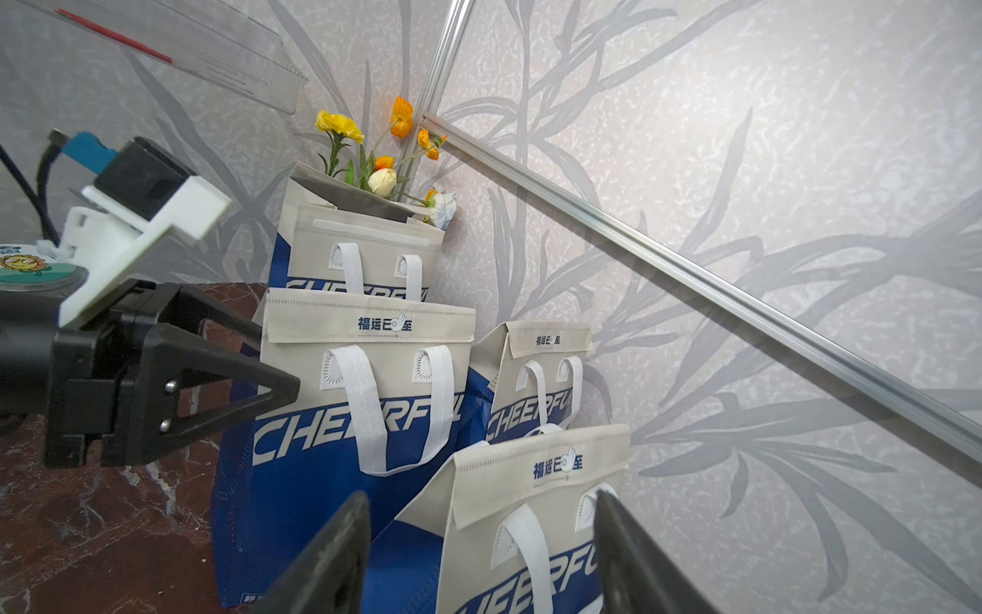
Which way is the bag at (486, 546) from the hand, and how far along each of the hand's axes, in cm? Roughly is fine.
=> Right 0 centimetres, down 12 centimetres, forward 6 centimetres
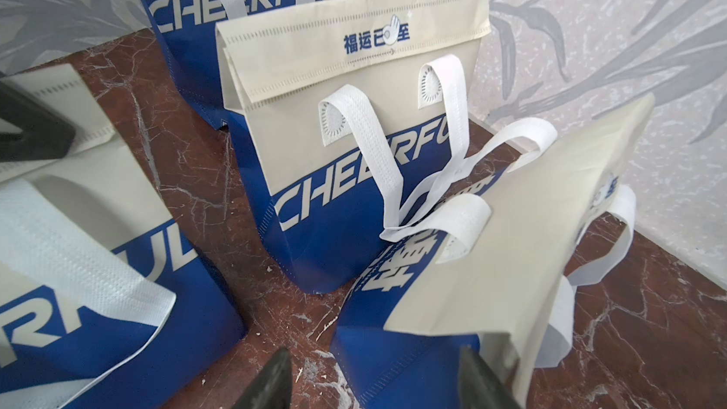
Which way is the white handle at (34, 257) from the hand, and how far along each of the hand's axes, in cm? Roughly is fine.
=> Left 15 centimetres, up 1 centimetre, forward 4 centimetres
